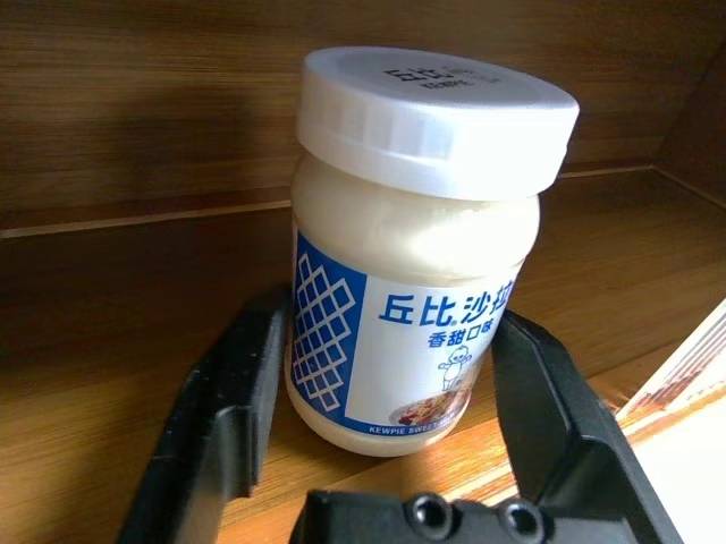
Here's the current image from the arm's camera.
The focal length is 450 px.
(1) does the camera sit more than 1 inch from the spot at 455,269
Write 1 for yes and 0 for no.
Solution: 1
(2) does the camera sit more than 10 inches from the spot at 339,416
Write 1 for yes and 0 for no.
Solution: 0
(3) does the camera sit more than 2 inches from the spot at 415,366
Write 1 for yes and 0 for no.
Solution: 1
